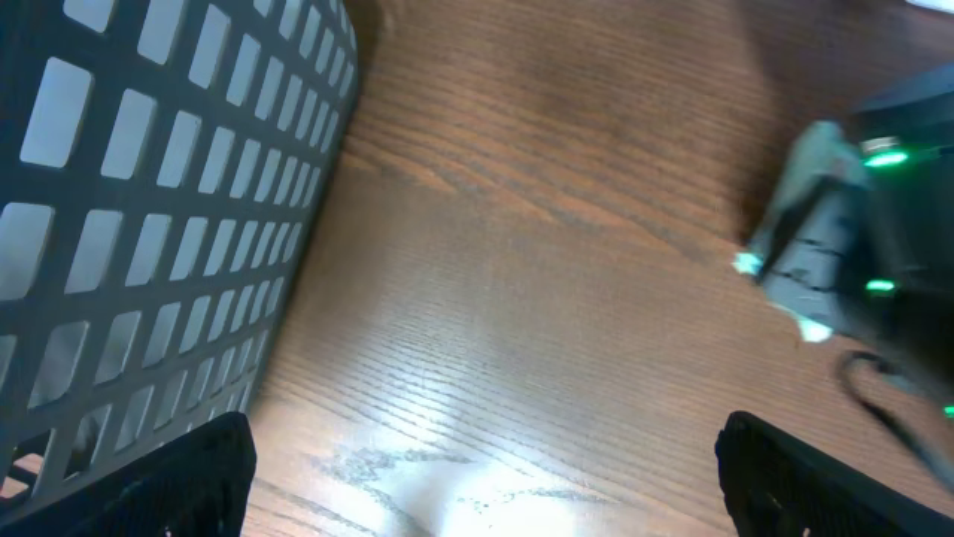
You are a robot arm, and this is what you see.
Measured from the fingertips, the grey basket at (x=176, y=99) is 14.9 cm away.
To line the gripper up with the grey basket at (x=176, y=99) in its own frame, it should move 10.0 cm to the left and 5.3 cm up.
